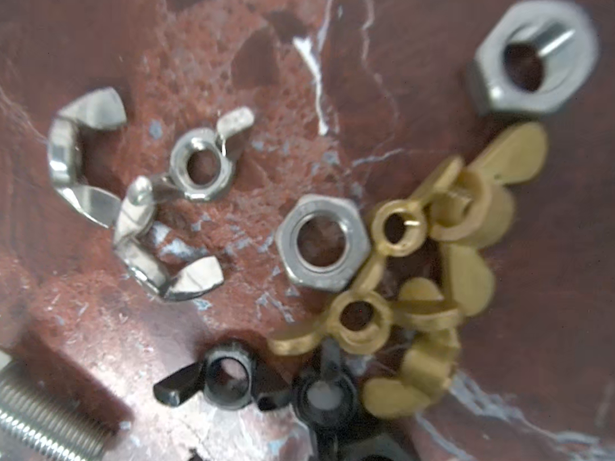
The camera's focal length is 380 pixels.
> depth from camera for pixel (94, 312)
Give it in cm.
Around 12.1 cm
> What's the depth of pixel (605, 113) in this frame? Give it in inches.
Around 4.6 in
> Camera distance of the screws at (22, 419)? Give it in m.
Around 0.105 m
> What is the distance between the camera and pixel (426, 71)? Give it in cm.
Around 11.6 cm
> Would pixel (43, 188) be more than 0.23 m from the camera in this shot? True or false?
False
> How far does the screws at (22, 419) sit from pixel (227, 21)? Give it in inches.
Around 5.1 in
